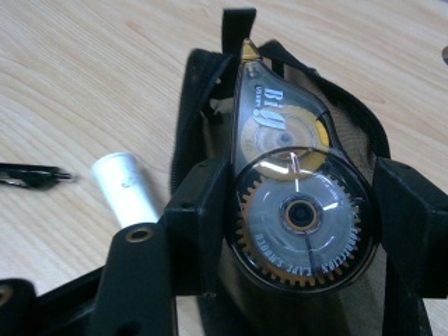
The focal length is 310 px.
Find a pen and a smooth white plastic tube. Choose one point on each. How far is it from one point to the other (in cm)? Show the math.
Pen: pixel (28, 177), depth ≈ 18.8 cm
Smooth white plastic tube: pixel (116, 172), depth ≈ 17.5 cm
Gap in the image plane ≈ 6.2 cm
Depth gap = 18.8 - 17.5 = 1.3 cm
Total distance = sqrt(gap in the image plane^2 + depth gap^2) = sqrt(6.2^2 + 1.3^2) = 6.3 cm
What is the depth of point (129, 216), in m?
0.17
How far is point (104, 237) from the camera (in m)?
0.18
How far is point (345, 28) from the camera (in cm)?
30.2
